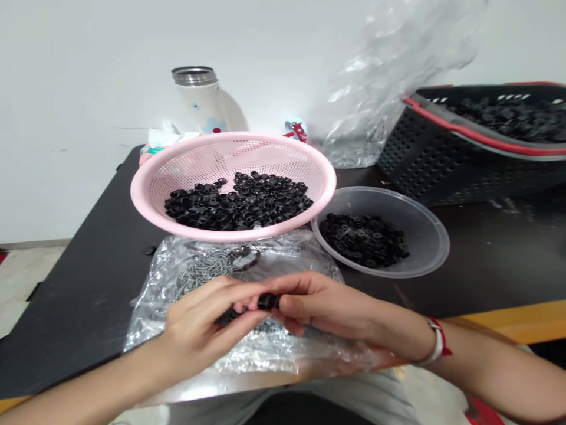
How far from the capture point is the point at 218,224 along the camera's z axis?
261 mm

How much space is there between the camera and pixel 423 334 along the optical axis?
0.578 feet

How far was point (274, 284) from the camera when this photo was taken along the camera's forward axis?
0.585 feet

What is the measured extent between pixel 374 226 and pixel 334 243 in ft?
0.284

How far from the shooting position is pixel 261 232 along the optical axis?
0.210 metres

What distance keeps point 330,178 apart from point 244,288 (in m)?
0.215

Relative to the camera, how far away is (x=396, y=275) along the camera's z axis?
204mm

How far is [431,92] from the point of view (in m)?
0.332

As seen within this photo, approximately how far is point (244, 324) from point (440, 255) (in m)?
0.232

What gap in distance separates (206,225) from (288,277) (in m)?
0.139

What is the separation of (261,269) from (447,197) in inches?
13.98

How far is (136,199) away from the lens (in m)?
0.230

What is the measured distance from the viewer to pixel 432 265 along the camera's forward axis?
0.691 ft

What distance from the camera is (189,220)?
10.15 inches

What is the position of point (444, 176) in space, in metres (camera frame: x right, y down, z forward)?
(0.253, -0.076, 0.293)

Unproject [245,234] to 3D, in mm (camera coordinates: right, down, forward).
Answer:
(-42, 33, 209)

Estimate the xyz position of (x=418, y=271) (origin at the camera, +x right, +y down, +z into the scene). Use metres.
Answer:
(0.149, 0.085, 0.206)

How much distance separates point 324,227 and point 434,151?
0.232 m
